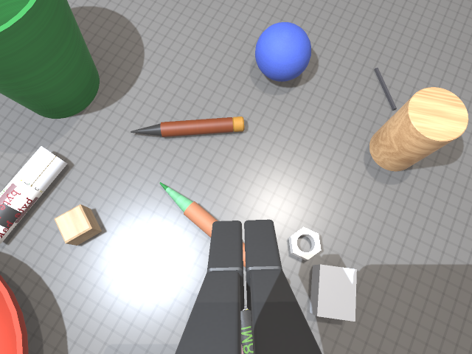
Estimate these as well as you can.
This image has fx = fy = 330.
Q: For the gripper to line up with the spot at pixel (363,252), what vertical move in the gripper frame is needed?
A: down 8.2 centimetres
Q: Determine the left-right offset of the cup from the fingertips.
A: left 11.5 centimetres
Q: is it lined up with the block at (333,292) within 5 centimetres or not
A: nope
